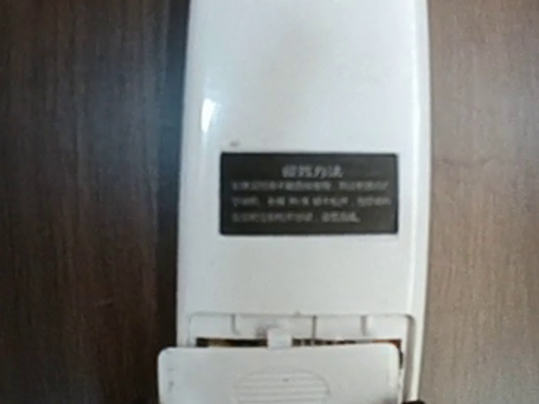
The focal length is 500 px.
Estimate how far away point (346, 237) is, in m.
0.101
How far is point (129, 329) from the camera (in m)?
0.116
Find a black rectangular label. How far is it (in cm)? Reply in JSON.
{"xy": [276, 195], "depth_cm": 10.1}
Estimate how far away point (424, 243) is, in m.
0.104
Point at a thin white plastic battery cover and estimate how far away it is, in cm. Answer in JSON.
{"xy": [292, 367], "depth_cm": 9.2}
